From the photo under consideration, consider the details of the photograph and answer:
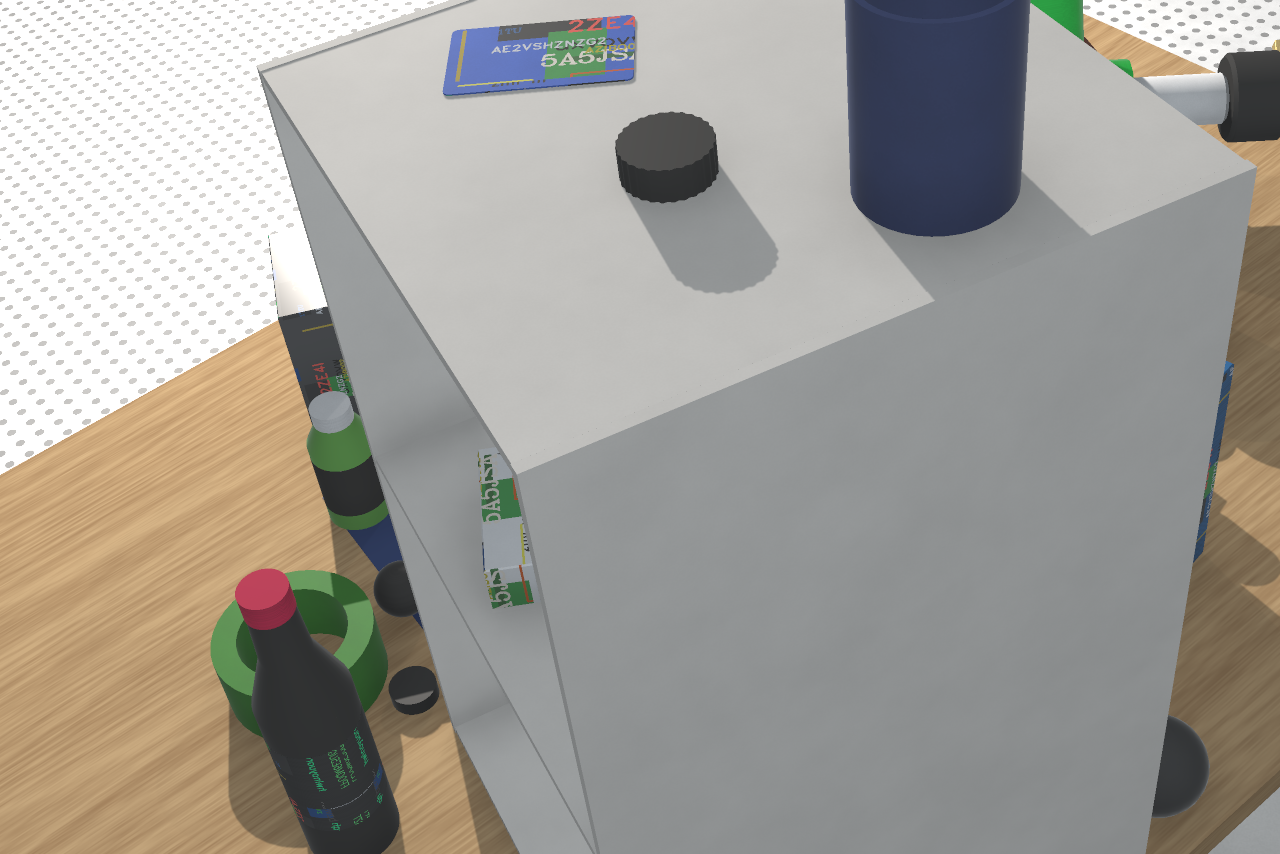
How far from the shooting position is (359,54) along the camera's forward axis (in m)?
0.830

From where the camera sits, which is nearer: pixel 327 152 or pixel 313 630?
pixel 327 152

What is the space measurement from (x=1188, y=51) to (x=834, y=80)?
2.151 m

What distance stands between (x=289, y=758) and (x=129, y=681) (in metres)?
0.256

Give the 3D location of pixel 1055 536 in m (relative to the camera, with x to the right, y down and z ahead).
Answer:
(0.184, 0.049, 0.792)

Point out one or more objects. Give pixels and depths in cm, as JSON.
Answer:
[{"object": "ball", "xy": [394, 590], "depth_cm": 123.1}, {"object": "cap", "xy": [413, 690], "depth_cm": 119.6}]

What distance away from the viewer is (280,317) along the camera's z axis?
126.5 cm

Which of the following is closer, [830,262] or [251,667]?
[830,262]

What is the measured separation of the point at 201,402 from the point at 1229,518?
79.9 centimetres

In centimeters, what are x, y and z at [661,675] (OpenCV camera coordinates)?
(0.9, 10.1, 72.5)

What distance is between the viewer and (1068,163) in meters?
0.713

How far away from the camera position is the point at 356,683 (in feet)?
3.876

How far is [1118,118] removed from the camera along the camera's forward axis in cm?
73.1

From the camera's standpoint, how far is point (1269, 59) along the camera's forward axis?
1.428m

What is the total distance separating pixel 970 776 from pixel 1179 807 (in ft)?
0.746

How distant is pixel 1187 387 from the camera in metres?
0.768

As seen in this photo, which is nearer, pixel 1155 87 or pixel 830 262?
pixel 830 262

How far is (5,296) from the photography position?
8.566 feet
